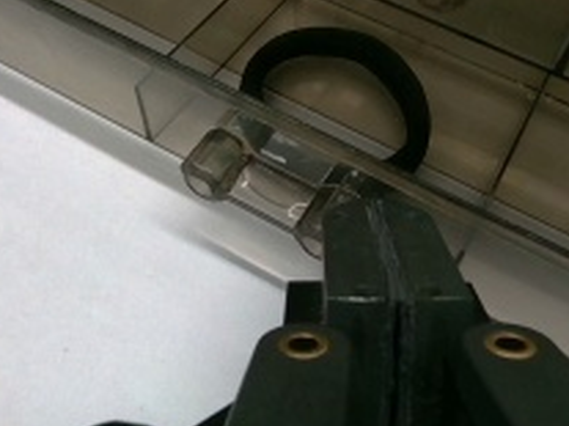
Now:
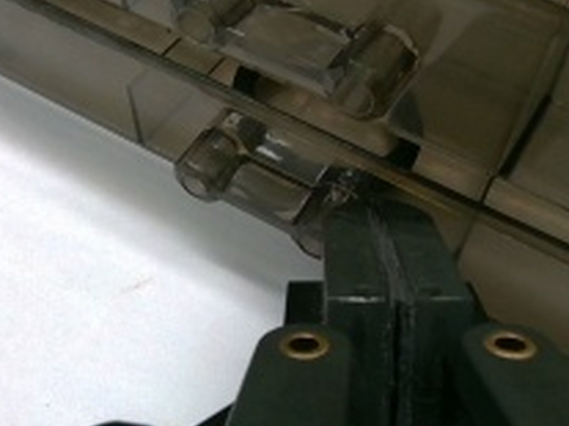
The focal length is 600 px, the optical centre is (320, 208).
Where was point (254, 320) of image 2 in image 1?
hidden
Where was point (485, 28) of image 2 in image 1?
out of view
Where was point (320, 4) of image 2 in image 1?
out of view
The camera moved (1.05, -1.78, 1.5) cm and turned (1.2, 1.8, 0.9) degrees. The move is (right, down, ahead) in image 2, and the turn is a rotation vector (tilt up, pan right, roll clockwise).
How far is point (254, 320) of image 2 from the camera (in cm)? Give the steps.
Match in image 1: hidden, so can't triangulate
Estimated depth ≈ 11.7 cm
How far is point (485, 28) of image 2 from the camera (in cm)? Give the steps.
Match in image 1: out of view, so can't triangulate
Estimated depth ≈ 7.6 cm
